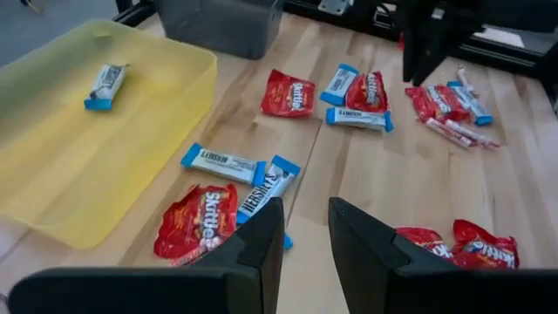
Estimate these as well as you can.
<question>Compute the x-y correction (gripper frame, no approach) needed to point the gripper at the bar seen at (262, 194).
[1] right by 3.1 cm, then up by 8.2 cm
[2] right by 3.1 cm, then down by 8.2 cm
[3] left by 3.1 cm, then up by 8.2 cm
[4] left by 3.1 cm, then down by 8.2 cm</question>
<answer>[4] left by 3.1 cm, then down by 8.2 cm</answer>
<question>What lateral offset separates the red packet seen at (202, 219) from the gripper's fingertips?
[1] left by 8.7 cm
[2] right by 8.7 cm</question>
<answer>[1] left by 8.7 cm</answer>
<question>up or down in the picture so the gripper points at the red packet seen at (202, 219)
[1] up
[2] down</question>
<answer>[2] down</answer>
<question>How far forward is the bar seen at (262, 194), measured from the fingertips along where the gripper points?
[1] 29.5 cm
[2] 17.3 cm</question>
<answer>[2] 17.3 cm</answer>
